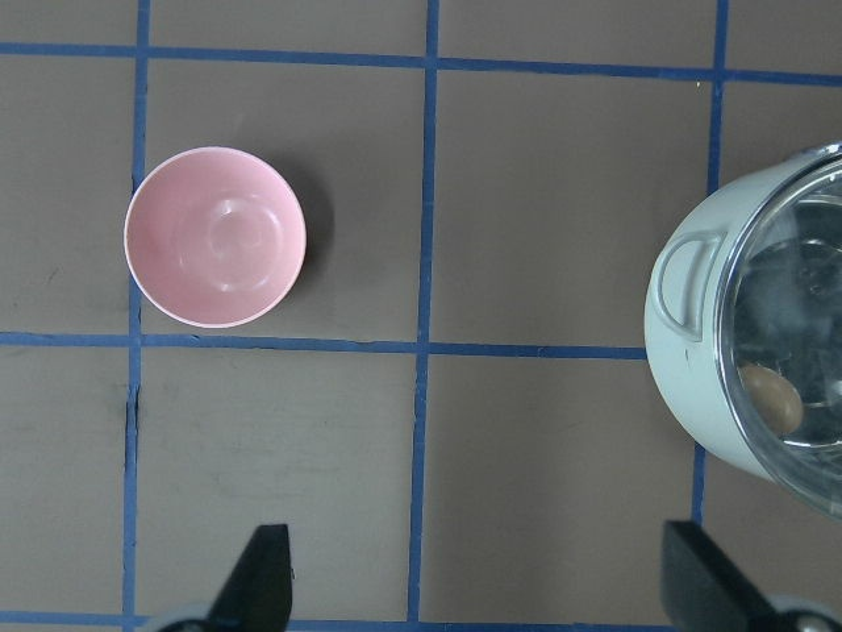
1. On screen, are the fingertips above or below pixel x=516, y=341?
below
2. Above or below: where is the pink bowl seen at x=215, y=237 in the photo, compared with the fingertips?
above
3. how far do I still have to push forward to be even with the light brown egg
roughly 28.5 cm
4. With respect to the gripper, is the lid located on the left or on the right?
right
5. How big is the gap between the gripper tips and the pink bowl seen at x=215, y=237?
roughly 40.9 cm
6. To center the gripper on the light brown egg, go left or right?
right
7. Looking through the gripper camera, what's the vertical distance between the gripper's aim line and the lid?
up 3.8 cm
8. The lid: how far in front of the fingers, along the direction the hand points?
roughly 32.9 cm
